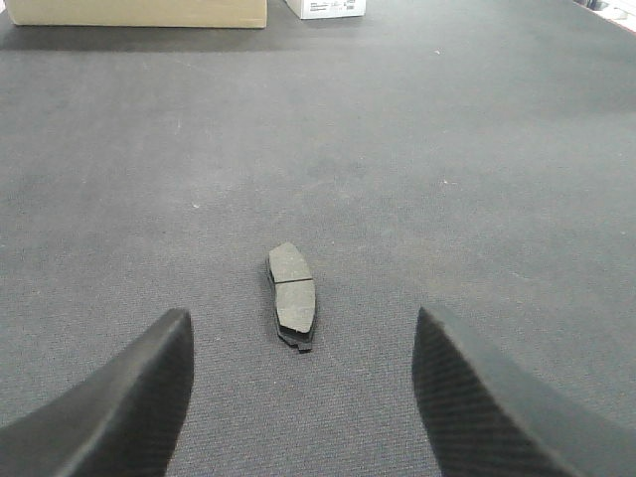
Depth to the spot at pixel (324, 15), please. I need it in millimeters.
approx. 1001 millimeters
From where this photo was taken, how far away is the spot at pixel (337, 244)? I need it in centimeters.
approx. 47 centimeters
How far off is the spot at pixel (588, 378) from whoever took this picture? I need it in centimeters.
approx. 37 centimeters
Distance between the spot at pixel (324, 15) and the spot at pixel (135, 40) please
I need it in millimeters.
approx. 375 millimeters
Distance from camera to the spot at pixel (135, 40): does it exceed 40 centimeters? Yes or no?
yes
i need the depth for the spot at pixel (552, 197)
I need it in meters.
approx. 0.54 meters
